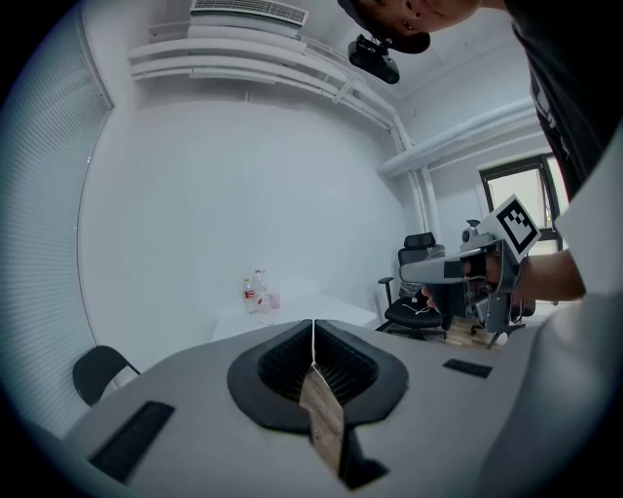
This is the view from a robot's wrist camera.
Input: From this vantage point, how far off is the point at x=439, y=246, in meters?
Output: 1.212 m
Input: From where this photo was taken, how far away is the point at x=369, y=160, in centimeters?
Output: 165.3 cm
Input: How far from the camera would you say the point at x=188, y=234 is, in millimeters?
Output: 778 mm
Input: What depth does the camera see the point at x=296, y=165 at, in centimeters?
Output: 116.7 cm
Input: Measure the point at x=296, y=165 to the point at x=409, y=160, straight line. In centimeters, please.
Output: 128.8 cm
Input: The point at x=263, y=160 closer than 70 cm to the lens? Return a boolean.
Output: False
